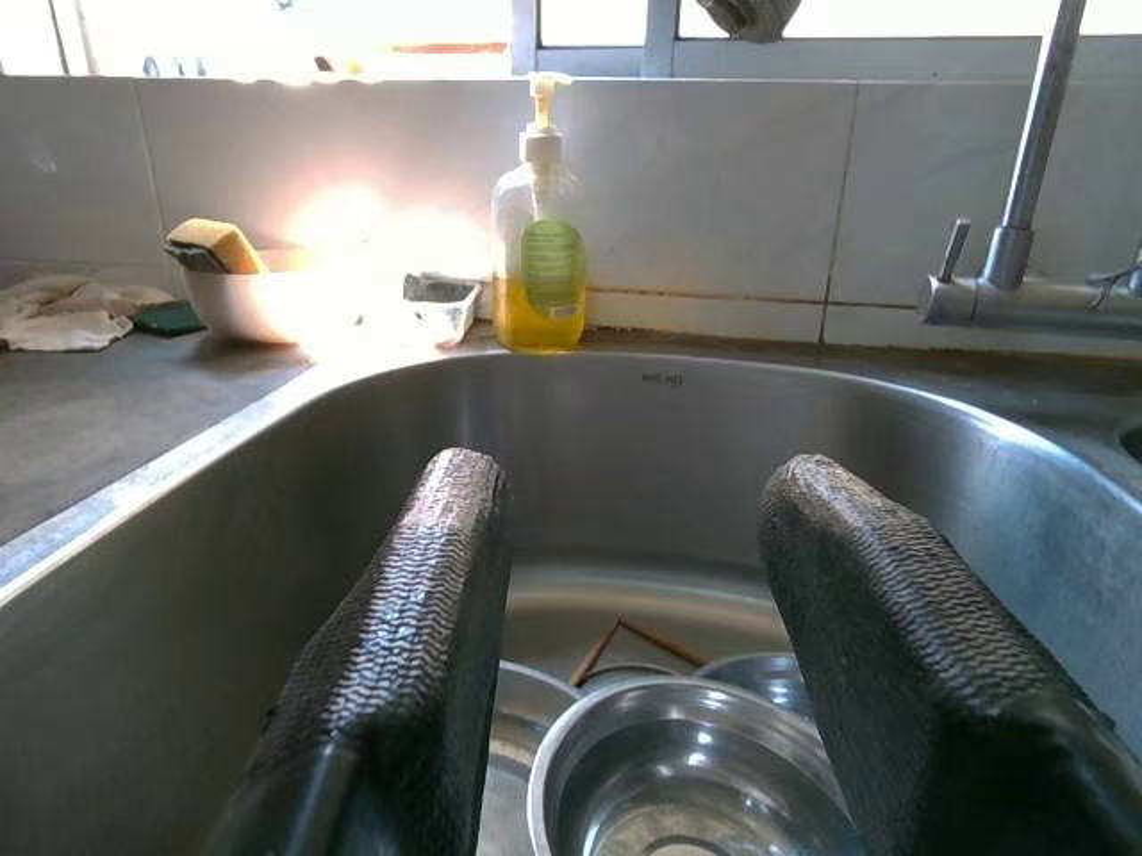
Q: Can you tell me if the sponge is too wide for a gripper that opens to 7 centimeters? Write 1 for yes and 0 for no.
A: 0
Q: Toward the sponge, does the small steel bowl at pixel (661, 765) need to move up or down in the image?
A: Up
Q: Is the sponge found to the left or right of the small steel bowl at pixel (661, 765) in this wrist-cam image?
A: Left
